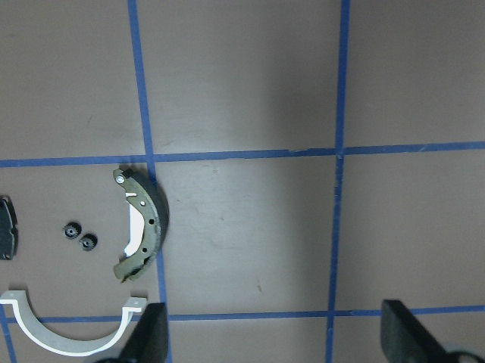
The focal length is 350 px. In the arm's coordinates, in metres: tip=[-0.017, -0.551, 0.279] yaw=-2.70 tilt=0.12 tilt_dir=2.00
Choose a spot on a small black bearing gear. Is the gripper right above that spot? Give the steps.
Small black bearing gear: at (71, 230)
Going straight down, the gripper lands at: (255, 172)
Offset right in the picture ≈ -0.249 m
Offset up in the picture ≈ -0.075 m
Picture right, in the arm's axes = (cos(yaw), sin(yaw)) = (cos(-2.70), sin(-2.70)) = (-0.904, -0.427)
Picture up, in the arm's axes = (-sin(yaw), cos(yaw)) = (0.427, -0.904)
Move = offset right · picture right + offset up · picture up = -0.249 · (-0.904, -0.427) + (-0.075) · (0.427, -0.904) = (0.193, 0.174) m
New position = tip + move = (-0.017, -0.551) + (0.193, 0.174) = (0.176, -0.377) m
Length of the move = √(0.193² + 0.174²) = 0.260 m
Lined up (within 0.02 m)? 0.260 ≥ 0.02, so no
